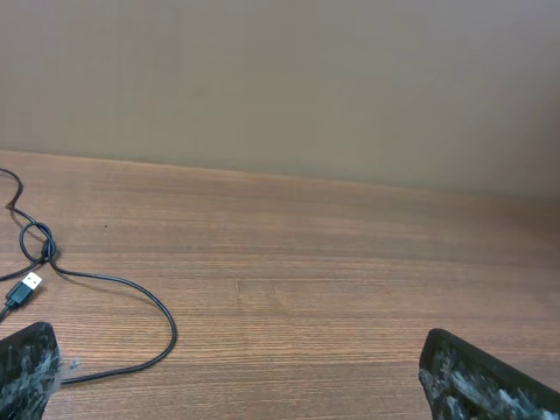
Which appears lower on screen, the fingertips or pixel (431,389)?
pixel (431,389)

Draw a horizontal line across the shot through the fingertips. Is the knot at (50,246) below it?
no

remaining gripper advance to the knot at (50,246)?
around 0.257 m

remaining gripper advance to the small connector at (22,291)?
around 0.185 m

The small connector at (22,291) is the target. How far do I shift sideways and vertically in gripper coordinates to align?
0.188 m to the left, 0.129 m down

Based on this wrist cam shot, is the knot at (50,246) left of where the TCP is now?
yes

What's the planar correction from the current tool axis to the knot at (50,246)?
0.197 m to the left, 0.129 m down

